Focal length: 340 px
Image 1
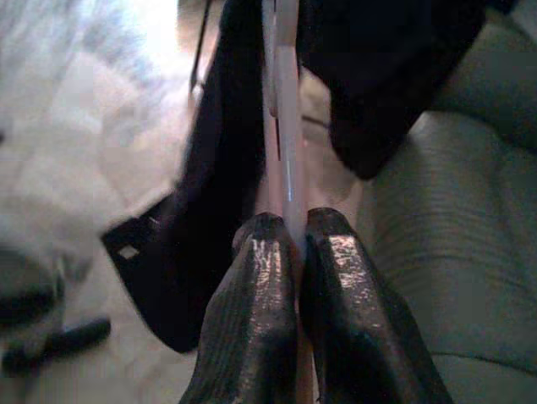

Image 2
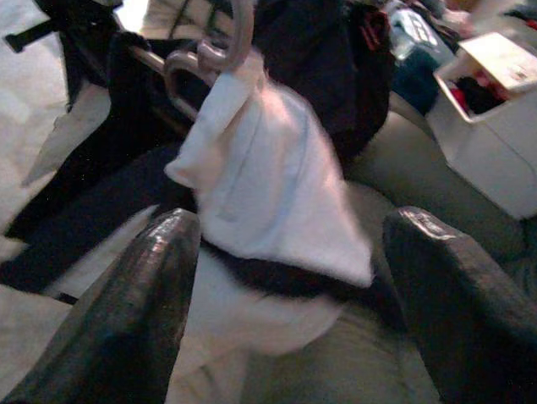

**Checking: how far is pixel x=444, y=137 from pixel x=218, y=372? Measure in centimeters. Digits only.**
85.6

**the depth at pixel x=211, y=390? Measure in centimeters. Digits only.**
81.5

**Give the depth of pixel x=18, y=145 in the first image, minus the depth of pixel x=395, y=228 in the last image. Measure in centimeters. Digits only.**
81.3

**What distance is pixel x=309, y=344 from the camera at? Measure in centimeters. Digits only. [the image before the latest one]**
7.6

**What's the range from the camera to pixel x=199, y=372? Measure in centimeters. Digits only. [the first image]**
5.5

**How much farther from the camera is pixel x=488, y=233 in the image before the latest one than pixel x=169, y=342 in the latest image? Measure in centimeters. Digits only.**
48.2

